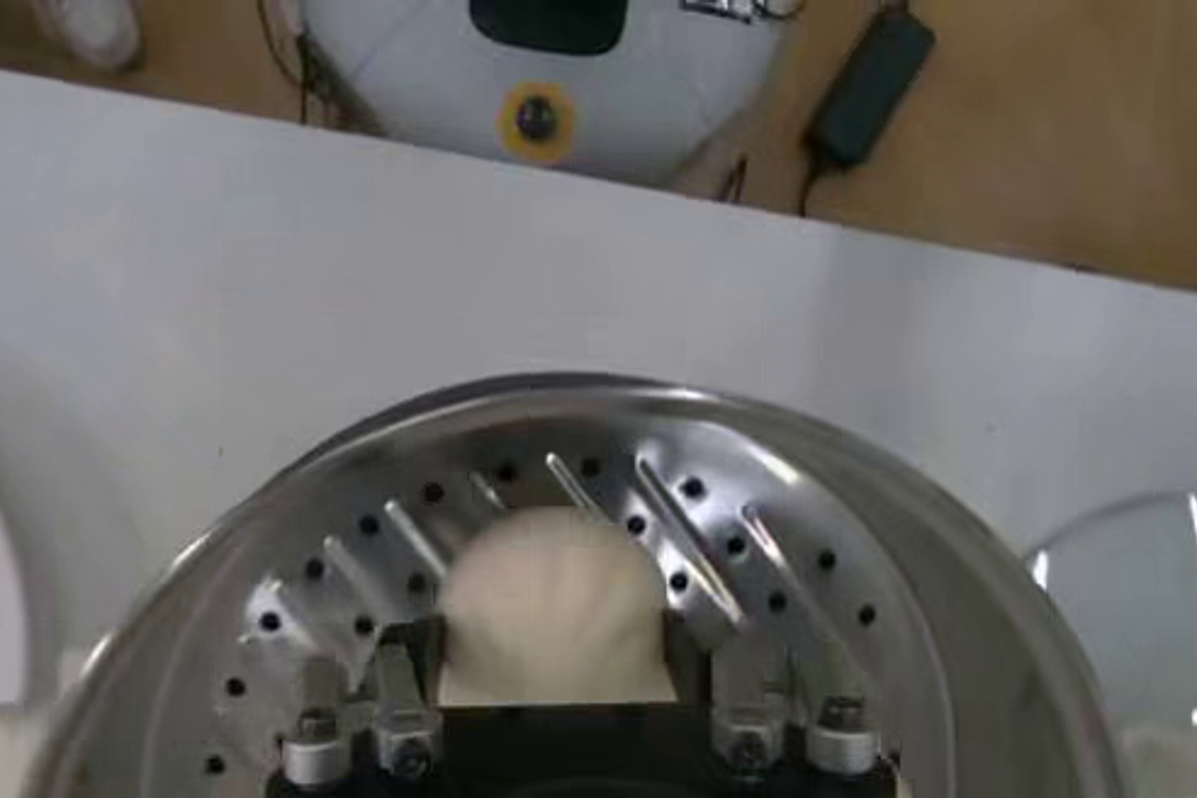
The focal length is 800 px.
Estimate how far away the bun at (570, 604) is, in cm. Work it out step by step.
Actual span ≈ 6.4 cm
Opposite edges: (441, 607), (663, 602)
Span in pixels = √((663 − 441)² + (607 − 602)²) = 222 px
Depth = focal length × actual span / span in pixels = 800 × 6.4 / 222 = 23.1 cm
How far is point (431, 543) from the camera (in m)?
0.262
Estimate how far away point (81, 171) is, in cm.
37.9
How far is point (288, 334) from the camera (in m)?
0.397
